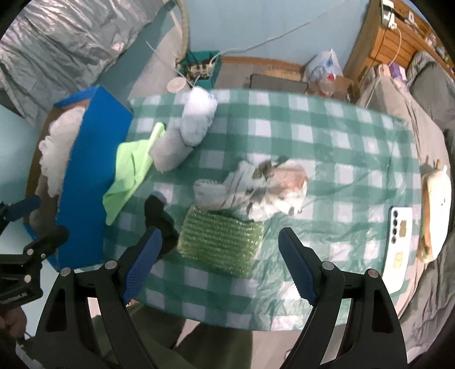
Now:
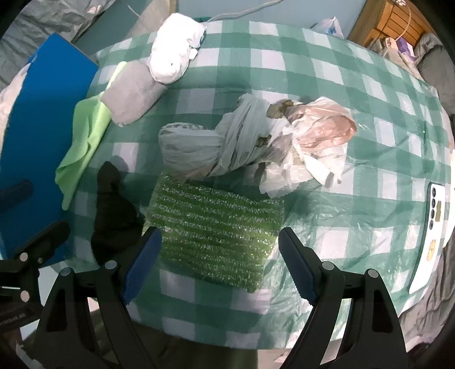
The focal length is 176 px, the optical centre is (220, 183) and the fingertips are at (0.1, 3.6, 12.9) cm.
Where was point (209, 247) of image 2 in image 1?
[219, 249]
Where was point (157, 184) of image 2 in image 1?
[188, 212]
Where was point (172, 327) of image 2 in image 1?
[189, 311]
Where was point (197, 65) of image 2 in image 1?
[212, 132]
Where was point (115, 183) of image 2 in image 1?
[160, 210]
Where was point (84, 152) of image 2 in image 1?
[131, 185]
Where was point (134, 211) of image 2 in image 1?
[171, 228]
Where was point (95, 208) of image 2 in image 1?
[144, 226]
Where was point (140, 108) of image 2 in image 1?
[176, 162]
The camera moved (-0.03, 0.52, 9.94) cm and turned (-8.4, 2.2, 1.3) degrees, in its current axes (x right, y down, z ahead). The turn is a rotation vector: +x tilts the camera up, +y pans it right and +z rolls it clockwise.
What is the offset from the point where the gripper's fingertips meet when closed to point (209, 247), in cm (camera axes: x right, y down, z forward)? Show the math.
Same point in image 1: (219, 249)
Lens distortion: too large to triangulate
Depth ≈ 12.5 cm
Right of the camera ≈ -0.8 cm
Down from the camera ≈ 4.8 cm
Offset = (right, down, depth) - fingertips = (-0.8, 4.8, 12.5) - (0.1, 3.6, 12.9) = (-0.9, 1.2, -0.4) cm
Is that point where the fingertips would close? maybe
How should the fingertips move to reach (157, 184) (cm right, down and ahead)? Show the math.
Same point in image 1: (188, 212)
Lens distortion: small
Corrected for the turn = (188, 212) rotated by (8.4, -2.2, -1.3) degrees = (182, 187)
Parallax in x = 182 - 157 = 25 px
Pixels from centre = 182 - 220 = -38 px
Depth = (focal length · move right - pixels from centre · move ahead) / parallax = (176 · (-0.03) - (-38) · 9.94) / 25 = (-5.28 - (-377.72)) / 25 = 372.44 / 25 = 14.9 cm
Right of the camera ≈ -5.6 cm
Down from the camera ≈ 0.1 cm
Offset = (right, down, depth) - fingertips = (-5.6, 0.1, 14.9) - (0.1, 3.6, 12.9) = (-5.7, -3.5, 2.0) cm
Is that point where the fingertips would close? no
